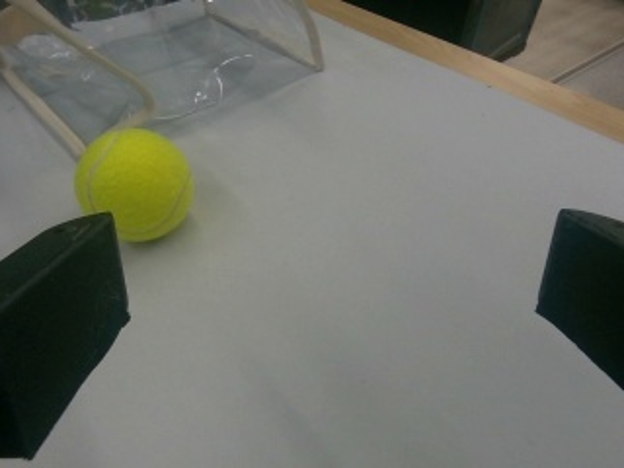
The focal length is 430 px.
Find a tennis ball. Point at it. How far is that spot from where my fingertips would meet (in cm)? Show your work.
Where the fingertips would meet: at (335, 258), depth ≈ 11.2 cm
Tennis ball: at (133, 180), depth ≈ 22.6 cm
Ahead = object depth − fingertip depth = 22.6 − 11.2 = 11.4 cm
Right of the fingertips ≈ -9.9 cm
Down from the fingertips ≈ -3.5 cm
Straight-line distance = √(ahead² + right² + down²) = √(11.4² + (-9.9)² + (-3.5)²) = 15.5 cm
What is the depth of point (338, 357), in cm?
21.4
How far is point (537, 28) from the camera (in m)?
2.171
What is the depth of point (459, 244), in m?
0.266
